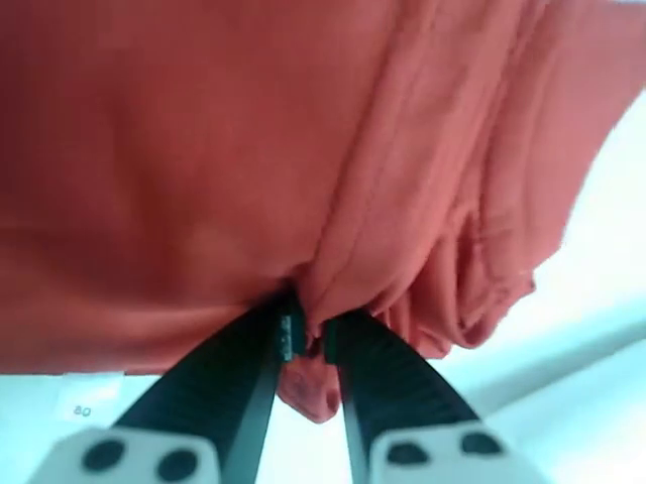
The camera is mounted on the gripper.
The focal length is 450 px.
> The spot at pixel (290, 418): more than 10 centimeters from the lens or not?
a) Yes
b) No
a)
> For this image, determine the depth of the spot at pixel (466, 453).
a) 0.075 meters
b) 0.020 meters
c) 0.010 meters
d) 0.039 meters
a)
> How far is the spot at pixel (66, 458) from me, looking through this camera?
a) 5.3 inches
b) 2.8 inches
b)
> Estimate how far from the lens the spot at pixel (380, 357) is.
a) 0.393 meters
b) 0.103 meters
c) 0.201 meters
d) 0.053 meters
b)
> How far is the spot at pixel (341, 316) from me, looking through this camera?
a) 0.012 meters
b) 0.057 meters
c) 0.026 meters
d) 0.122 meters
d)
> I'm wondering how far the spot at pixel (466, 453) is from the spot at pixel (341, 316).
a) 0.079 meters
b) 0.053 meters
b)
